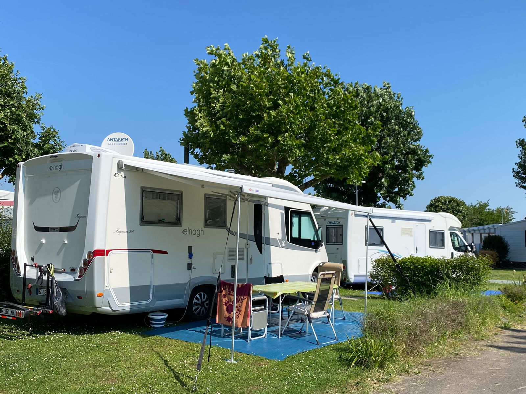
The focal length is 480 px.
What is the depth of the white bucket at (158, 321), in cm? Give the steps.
Edge pixels: (147, 316), (167, 316)
Physical size ≈ 33.7 cm
Size in the image = 167 - 147 = 20 px
Depth = focal length · physical size / size in the image = 480 · 33.7 / 20 = 808.8 cm
